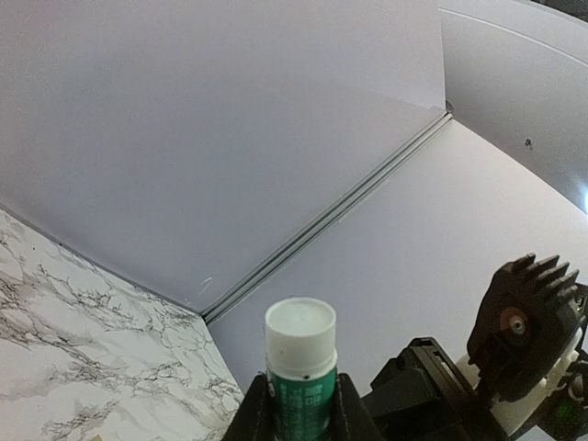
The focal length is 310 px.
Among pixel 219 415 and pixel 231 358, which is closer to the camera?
pixel 219 415

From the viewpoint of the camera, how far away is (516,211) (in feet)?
2.165

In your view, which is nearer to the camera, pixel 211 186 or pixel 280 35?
pixel 280 35

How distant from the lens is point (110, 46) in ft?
1.068

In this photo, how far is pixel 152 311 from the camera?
1.850ft

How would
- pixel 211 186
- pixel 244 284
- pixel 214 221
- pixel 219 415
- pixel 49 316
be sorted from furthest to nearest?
pixel 244 284 > pixel 214 221 > pixel 211 186 > pixel 219 415 > pixel 49 316

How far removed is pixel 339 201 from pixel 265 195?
9.49 inches

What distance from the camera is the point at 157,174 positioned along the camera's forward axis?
19.56 inches

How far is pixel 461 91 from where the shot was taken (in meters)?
1.929

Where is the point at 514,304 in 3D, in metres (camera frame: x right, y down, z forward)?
(0.073, 0.026, 0.086)

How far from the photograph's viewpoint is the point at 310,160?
2.267 ft

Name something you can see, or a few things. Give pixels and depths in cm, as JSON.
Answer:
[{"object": "white cap", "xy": [300, 332], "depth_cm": 6.9}]

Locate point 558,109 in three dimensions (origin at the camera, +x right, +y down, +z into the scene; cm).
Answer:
(151.0, -68.5, 129.2)

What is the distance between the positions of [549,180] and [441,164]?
1.669 meters

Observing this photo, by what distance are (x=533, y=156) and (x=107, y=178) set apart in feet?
7.851

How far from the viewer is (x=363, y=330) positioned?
0.675m

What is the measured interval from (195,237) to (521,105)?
203.2 cm

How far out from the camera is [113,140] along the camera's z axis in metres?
0.413
